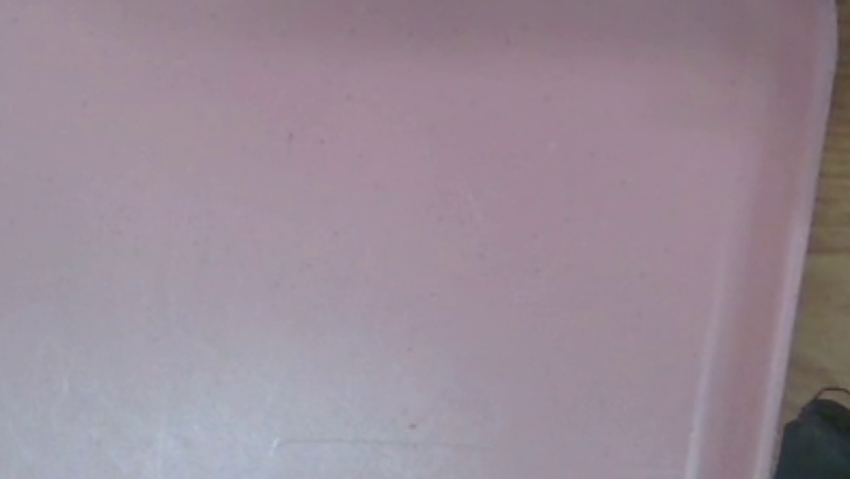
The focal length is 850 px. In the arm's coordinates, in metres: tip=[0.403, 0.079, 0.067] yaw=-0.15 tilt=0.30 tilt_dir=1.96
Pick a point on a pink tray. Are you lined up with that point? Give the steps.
Pink tray: pixel (322, 171)
Going straight down, the gripper lands at: (431, 275)
Error right in the picture ≈ -0.019 m
Error up in the picture ≈ 0.017 m
Picture right, in the arm's axes = (cos(yaw), sin(yaw)) = (cos(-0.15), sin(-0.15)) = (0.989, -0.149)
Picture up, in the arm's axes = (-sin(yaw), cos(yaw)) = (0.149, 0.989)
Move = error right * picture right + error up * picture up = -0.019 * (0.989, -0.149) + 0.017 * (0.149, 0.989) = (-0.016, 0.020) m
Target = tip + move = (0.403, 0.079) + (-0.016, 0.020) = (0.387, 0.099) m
Length of the move = sqrt((-0.016)^2 + 0.020^2) = 0.026 m
Lined up (within 0.02 m)? 0.026 >= 0.02, so no
